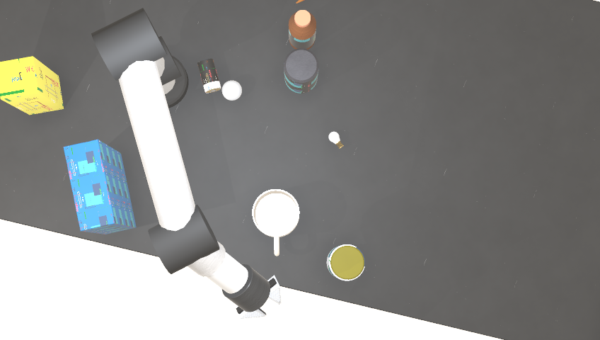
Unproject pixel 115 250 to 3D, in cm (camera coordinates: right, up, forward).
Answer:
(-49.9, -21.7, 258.7)

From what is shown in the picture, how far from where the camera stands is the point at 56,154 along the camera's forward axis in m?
1.895

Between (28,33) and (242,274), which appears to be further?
(28,33)

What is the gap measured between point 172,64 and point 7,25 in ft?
1.385

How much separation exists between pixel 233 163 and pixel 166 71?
0.263 m

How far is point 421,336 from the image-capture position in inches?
101.13

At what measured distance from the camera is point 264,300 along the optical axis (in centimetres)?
166.2

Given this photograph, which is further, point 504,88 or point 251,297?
point 504,88

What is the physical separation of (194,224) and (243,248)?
1.187ft

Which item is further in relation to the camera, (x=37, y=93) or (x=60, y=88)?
(x=60, y=88)

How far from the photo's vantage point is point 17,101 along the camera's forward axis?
5.771 ft

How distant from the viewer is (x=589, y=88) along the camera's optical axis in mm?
1912

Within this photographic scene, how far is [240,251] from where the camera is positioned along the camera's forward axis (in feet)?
6.165

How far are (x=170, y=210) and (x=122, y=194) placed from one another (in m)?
0.306

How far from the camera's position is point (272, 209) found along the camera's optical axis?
6.177 feet

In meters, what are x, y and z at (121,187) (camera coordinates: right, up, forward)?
(-0.338, -0.033, 1.810)

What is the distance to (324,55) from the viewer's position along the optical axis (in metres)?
1.916
